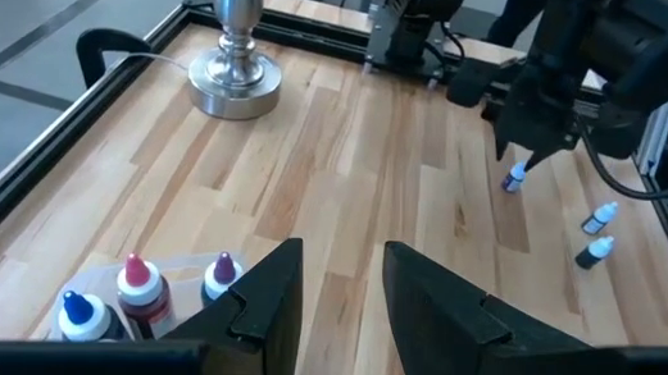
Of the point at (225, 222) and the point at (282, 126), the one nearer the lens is the point at (225, 222).
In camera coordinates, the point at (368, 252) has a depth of forty-five centimetres.
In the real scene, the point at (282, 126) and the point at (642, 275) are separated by forty-seven centimetres, point to point.
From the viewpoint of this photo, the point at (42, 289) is thirty-six centimetres away.
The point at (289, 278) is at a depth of eight centimetres.
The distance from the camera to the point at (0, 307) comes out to thirty-four centimetres.
